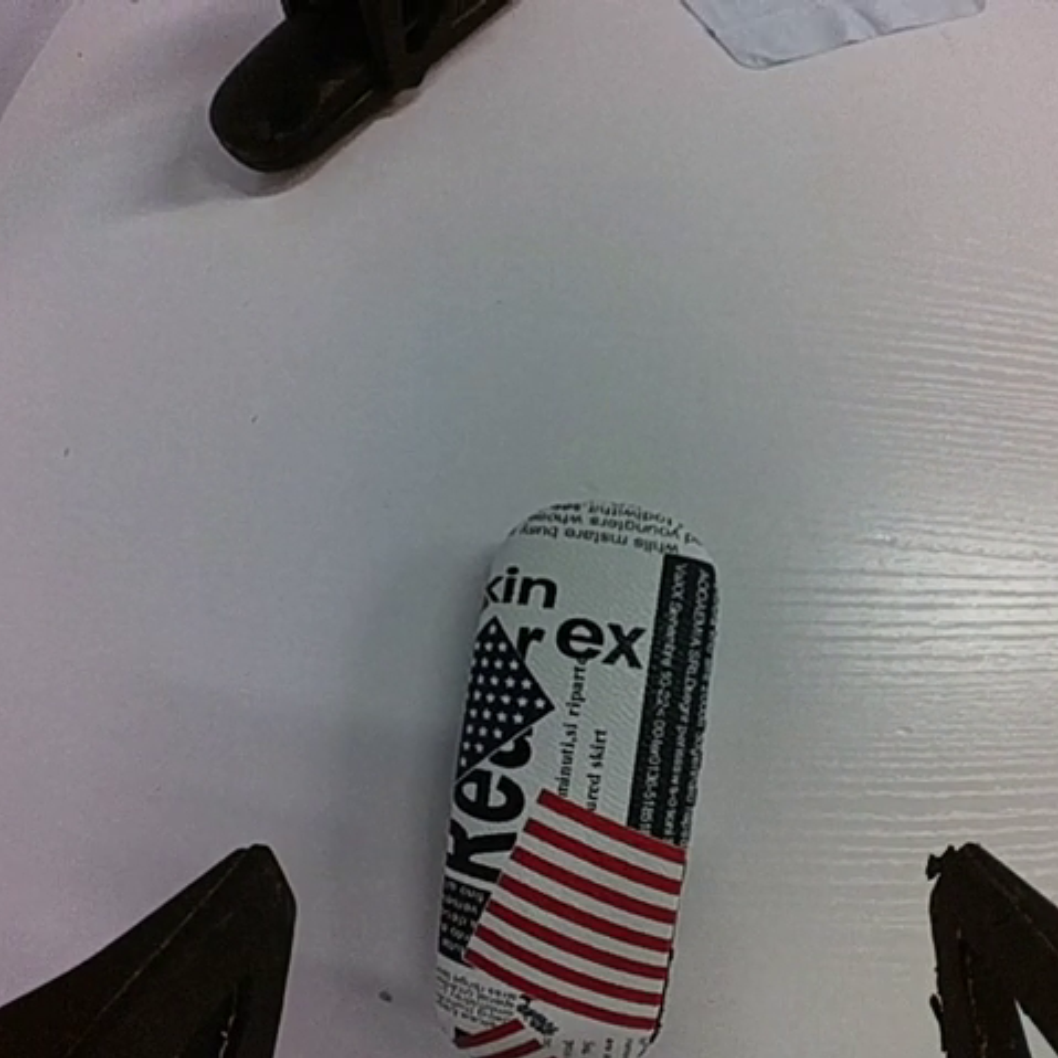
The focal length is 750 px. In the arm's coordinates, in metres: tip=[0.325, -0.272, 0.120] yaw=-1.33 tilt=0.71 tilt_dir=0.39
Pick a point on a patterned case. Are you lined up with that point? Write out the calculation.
Patterned case: pixel (579, 818)
Spot straight below the gripper: (651, 824)
Error right in the image ≈ -0.017 m
Error up in the image ≈ 0.001 m
Image right, in the arm's axes = (cos(yaw), sin(yaw)) = (cos(-1.33), sin(-1.33)) = (0.238, -0.971)
Image up, in the arm's axes = (-sin(yaw), cos(yaw)) = (0.971, 0.238)
Move = error right * image right + error up * image up = -0.017 * (0.238, -0.971) + 0.001 * (0.971, 0.238) = (-0.003, 0.017) m
Target = tip + move = (0.325, -0.272) + (-0.003, 0.017) = (0.322, -0.255) m
Distance to move = sqrt((-0.003)^2 + 0.017^2) = 0.017 m
Lined up (within 0.02 m)? 0.017 < 0.02, so yes
